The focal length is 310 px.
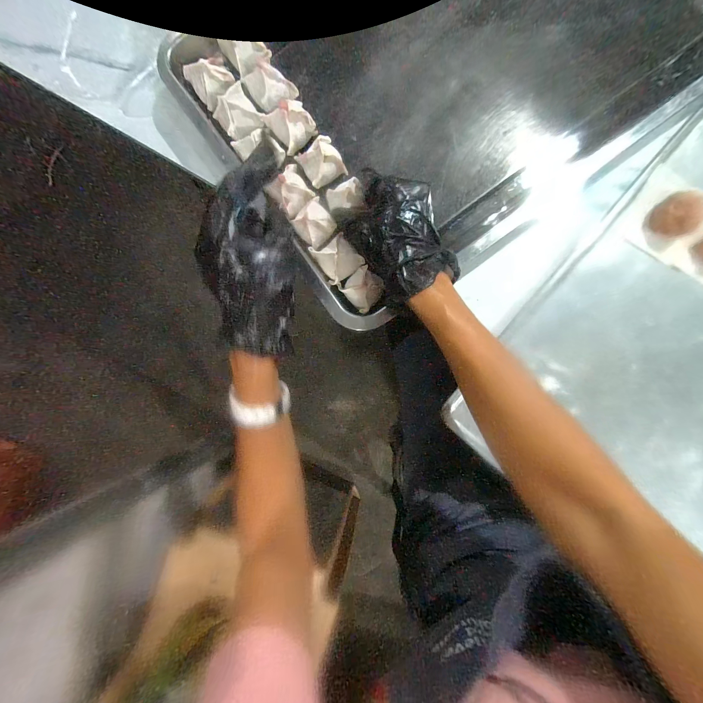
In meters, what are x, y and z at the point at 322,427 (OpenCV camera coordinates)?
(-0.093, 0.243, 0.983)

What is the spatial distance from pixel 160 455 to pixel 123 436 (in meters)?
0.098

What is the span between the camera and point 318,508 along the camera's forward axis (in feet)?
3.085

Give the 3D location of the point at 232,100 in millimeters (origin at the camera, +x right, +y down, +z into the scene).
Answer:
(-128, -270, 330)

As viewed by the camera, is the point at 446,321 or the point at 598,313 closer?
the point at 446,321

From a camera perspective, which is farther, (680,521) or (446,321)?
(680,521)

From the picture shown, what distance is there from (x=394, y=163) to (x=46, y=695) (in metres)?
0.884

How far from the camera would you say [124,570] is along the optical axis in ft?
1.908

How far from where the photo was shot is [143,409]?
0.663 m

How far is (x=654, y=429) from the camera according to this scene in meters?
0.334

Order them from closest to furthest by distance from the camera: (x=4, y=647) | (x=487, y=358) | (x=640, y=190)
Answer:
1. (x=487, y=358)
2. (x=640, y=190)
3. (x=4, y=647)

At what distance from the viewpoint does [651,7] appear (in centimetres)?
33.7

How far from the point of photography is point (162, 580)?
25.13 inches

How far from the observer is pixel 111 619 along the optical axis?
54.9 cm

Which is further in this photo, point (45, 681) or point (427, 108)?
point (45, 681)

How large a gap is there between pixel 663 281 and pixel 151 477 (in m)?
0.897

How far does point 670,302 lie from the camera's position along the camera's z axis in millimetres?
323

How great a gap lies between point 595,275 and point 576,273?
19 millimetres

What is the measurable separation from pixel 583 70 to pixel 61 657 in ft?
3.514

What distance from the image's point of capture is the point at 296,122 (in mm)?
330

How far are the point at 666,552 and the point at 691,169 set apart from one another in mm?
388

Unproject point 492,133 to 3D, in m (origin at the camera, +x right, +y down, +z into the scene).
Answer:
(0.157, -0.242, 0.341)

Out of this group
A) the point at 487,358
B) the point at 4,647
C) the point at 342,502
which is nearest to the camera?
the point at 487,358
